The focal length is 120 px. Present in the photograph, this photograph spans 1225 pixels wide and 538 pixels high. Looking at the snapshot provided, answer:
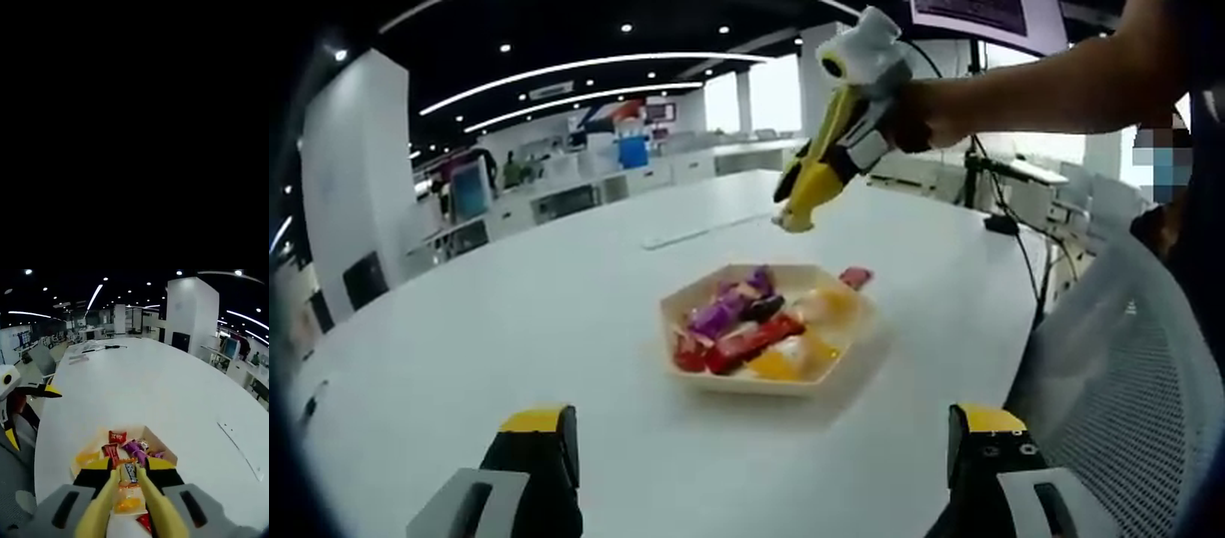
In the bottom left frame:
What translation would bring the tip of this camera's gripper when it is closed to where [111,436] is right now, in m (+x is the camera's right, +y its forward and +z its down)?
(-0.059, 0.137, 0.018)

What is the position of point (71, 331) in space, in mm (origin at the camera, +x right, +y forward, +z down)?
(-3032, 4417, -3599)

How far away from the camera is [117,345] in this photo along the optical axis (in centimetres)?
100.2

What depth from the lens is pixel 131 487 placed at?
0.578ft

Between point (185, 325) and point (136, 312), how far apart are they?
13.686 feet

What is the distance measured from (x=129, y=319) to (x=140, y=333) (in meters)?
1.02

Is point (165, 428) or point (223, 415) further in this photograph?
point (223, 415)

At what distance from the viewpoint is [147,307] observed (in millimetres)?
4734

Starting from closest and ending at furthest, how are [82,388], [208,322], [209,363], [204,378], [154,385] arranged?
[82,388], [154,385], [204,378], [208,322], [209,363]

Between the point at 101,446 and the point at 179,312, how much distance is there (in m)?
3.23

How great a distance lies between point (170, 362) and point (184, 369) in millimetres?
123

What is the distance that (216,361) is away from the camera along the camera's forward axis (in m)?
2.81

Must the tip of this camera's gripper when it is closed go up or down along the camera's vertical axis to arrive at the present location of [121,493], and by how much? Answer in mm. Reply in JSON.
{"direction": "down", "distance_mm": 101}

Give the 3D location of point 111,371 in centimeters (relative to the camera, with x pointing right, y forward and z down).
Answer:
(-11.9, 58.6, -16.7)

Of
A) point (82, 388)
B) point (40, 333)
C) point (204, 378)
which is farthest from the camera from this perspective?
point (40, 333)

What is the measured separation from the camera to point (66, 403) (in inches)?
14.83

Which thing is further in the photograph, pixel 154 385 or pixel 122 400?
pixel 154 385

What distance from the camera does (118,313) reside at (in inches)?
180.44

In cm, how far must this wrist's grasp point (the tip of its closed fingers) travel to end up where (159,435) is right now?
18.5

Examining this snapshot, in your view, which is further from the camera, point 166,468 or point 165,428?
point 165,428

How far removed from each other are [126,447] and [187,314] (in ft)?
9.95

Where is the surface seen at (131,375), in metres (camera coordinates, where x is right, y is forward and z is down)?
(-0.012, 0.554, -0.133)

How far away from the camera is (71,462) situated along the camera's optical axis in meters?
0.22

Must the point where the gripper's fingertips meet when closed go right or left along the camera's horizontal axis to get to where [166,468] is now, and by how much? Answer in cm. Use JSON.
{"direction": "right", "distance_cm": 2.0}

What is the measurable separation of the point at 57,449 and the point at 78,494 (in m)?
0.26

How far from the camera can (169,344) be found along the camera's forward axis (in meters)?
2.83

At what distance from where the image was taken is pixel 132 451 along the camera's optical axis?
23.4 centimetres
